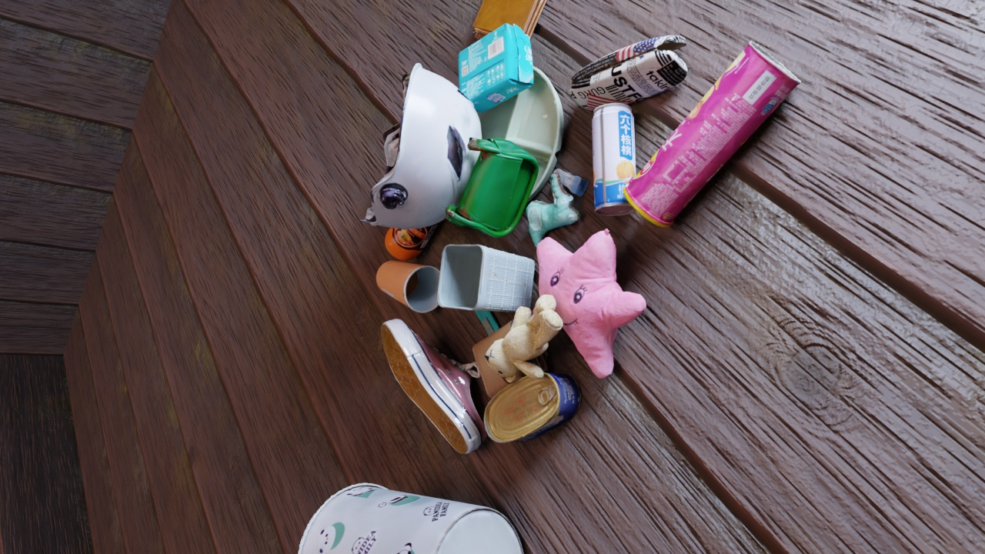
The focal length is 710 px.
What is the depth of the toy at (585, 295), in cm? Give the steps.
Edge pixels: (541, 239), (612, 371)
Real size ≈ 19.1 cm
Size in pixels = √((612 − 541)² + (371 − 239)²) = 150 px
Depth = focal length × real size ÷ size in pixels = 710 × 19.1 ÷ 150 = 90.4 cm
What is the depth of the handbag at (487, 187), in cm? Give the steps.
Edge pixels: (508, 140), (478, 231)
Real size ≈ 13.3 cm
Size in pixels = √((508 − 478)² + (231 − 140)²) = 96 px
Depth = focal length × real size ÷ size in pixels = 710 × 13.3 ÷ 96 = 98.4 cm
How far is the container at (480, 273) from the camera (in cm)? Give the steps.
Edge pixels: (439, 277), (534, 277)
Real size ≈ 13.6 cm
Size in pixels = 534 − 439 = 95 px
Depth = focal length × real size ÷ size in pixels = 710 × 13.6 ÷ 95 = 101.6 cm
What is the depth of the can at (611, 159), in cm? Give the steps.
Edge pixels: (613, 102), (615, 215)
Real size ≈ 14.4 cm
Size in pixels = √((615 − 613)² + (215 − 102)²) = 113 px
Depth = focal length × real size ÷ size in pixels = 710 × 14.4 ÷ 113 = 90.5 cm
